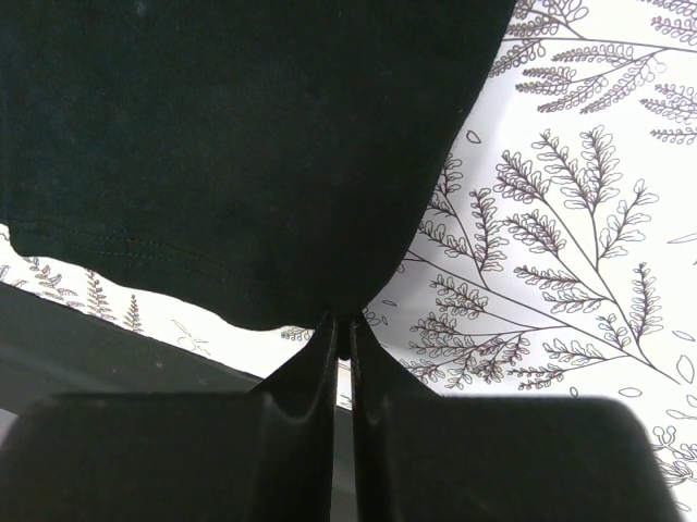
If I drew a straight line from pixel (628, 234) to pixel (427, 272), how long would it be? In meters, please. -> 0.054 m.
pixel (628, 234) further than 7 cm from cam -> Yes.
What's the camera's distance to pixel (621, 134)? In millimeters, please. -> 98 mm.
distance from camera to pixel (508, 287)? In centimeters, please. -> 12.8 cm.
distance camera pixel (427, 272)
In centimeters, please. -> 13.3 cm.
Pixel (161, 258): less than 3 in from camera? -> No.
